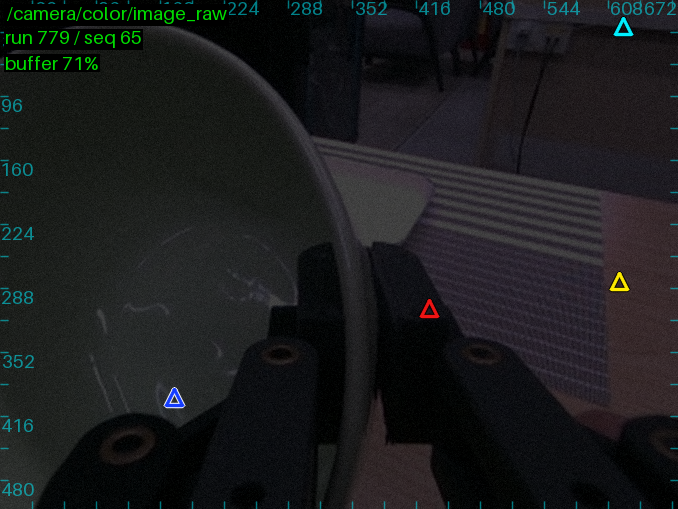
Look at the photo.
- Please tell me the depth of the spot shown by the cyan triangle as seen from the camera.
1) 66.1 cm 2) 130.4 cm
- 2) 130.4 cm
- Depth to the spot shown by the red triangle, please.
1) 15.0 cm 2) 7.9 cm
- 2) 7.9 cm
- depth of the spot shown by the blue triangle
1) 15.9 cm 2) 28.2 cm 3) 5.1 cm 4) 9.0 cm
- 1) 15.9 cm
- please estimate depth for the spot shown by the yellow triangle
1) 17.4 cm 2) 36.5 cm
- 2) 36.5 cm
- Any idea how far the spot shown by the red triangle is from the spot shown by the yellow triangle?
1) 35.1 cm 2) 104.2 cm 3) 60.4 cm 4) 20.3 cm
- 1) 35.1 cm
